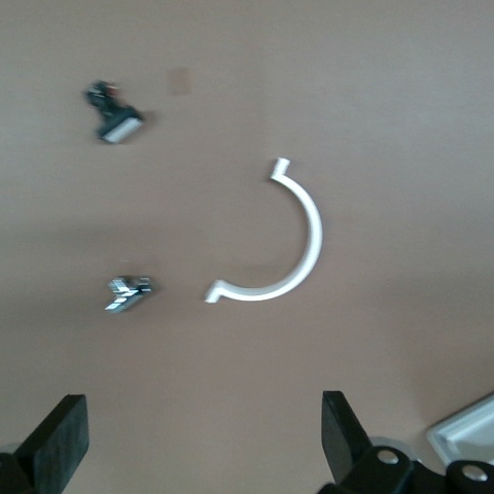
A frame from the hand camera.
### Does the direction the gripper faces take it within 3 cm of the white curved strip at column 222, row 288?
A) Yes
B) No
A

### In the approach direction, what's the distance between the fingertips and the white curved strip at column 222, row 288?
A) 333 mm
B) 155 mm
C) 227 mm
A

